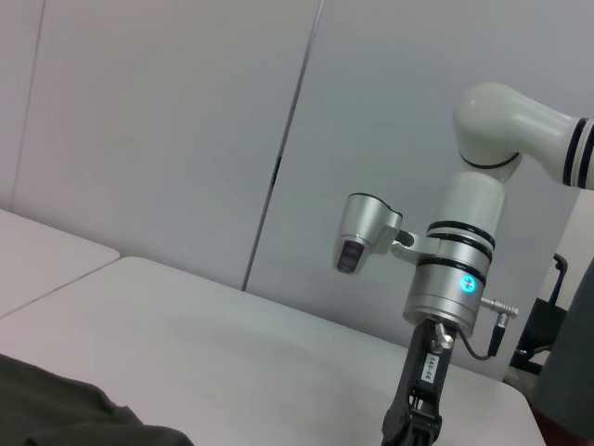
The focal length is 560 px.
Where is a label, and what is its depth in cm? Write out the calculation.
Position in the image: (430, 367)
Edge pixels: (426, 381), (433, 355)
Apparent span = sqrt((433 - 426)^2 + (381 - 355)^2) = 27 px
True span: about 1.9 cm
Distance = focal length * true span / apparent span = 560 * 1.9 / 27 = 39.4 cm
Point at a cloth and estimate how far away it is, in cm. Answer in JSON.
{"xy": [48, 409], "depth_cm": 45.4}
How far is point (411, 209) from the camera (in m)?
0.755
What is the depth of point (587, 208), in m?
2.408
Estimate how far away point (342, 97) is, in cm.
73.5
